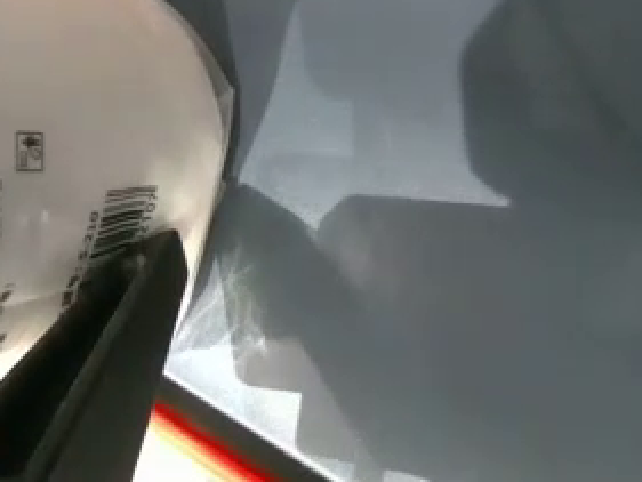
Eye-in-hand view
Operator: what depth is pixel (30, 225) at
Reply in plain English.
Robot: Along the camera's viewing axis, pixel (30, 225) is 10.7 cm out.
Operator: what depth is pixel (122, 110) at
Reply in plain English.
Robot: Along the camera's viewing axis, pixel (122, 110) is 11.8 cm out.
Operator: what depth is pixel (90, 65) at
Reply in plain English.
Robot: Along the camera's viewing axis, pixel (90, 65) is 11.5 cm out.
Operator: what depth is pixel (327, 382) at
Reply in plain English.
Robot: Along the camera's viewing axis, pixel (327, 382) is 15.4 cm out.
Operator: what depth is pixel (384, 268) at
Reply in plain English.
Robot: Along the camera's viewing axis, pixel (384, 268) is 14.5 cm out.
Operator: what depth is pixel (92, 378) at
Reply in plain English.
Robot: Along the camera's viewing axis, pixel (92, 378) is 9.5 cm out.
